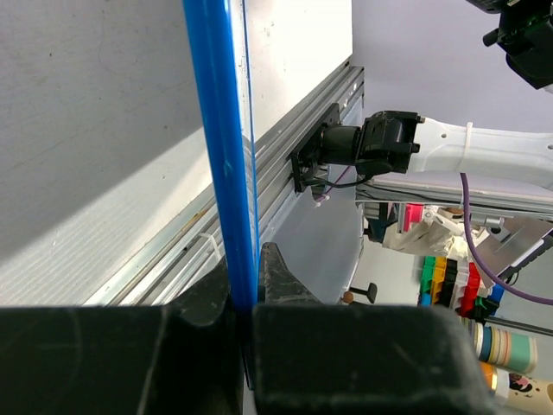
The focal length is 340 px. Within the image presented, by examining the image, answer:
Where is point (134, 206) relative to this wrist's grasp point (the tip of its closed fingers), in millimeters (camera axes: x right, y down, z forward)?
(-90, -20, 89)

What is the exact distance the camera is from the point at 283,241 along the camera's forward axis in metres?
0.494

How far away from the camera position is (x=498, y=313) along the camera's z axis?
257.8 cm

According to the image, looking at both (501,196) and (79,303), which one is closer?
(79,303)

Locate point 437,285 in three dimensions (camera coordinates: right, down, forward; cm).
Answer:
(133.5, 59.6, 268.3)

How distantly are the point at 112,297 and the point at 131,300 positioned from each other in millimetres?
19

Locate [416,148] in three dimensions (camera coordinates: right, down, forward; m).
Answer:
(0.196, -0.083, 0.451)

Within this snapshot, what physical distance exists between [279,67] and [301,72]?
67mm

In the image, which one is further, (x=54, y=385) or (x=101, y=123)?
(x=101, y=123)

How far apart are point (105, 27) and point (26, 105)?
6.9 centimetres

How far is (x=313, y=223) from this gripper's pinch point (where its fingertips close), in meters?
0.460

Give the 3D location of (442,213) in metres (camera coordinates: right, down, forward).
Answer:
(0.799, 0.011, 1.560)

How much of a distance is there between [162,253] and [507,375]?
8.499 ft

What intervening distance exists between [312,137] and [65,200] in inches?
15.08

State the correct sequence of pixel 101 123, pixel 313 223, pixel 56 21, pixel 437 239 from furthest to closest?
pixel 437 239
pixel 313 223
pixel 101 123
pixel 56 21

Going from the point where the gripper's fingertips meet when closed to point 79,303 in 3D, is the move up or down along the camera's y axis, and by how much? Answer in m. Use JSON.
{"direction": "down", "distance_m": 0.041}

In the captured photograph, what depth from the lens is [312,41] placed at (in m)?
0.478

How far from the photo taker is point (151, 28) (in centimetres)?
22.9

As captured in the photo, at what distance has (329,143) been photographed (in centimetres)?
52.7

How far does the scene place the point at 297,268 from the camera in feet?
1.866

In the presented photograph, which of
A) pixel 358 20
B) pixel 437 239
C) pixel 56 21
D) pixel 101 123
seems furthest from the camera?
pixel 437 239

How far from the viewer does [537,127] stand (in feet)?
2.161

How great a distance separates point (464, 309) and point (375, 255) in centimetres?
77.3

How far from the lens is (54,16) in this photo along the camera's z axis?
0.173 meters

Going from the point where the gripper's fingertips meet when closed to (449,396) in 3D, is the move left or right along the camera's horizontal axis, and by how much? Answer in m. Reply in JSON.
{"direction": "right", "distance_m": 0.021}

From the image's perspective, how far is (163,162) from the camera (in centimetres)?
25.8

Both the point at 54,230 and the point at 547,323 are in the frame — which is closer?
the point at 54,230
